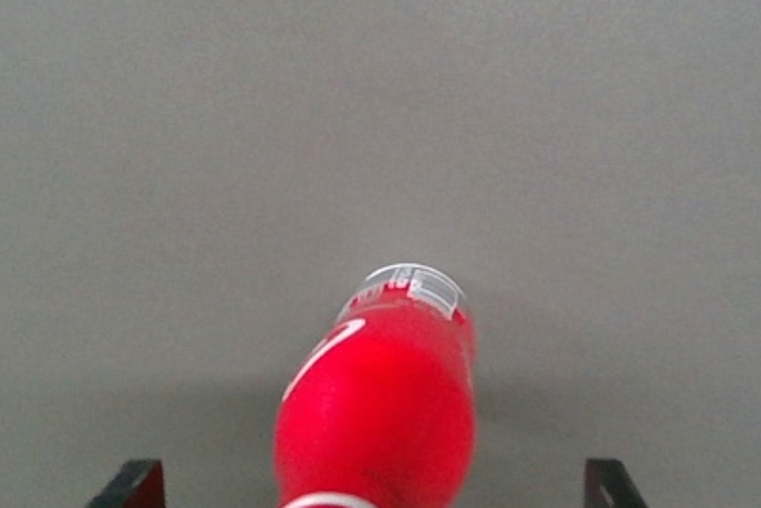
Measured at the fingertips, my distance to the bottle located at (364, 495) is 2.8 centimetres.
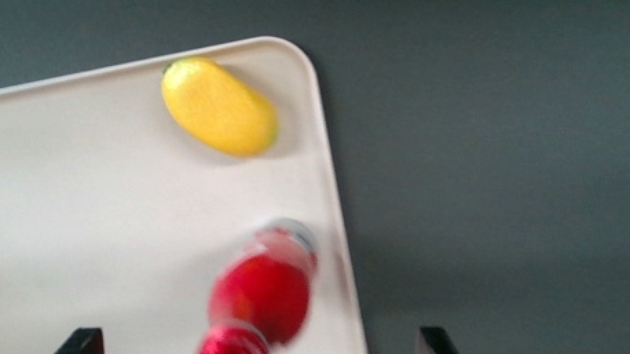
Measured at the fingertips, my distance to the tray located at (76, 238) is 27.5 centimetres.
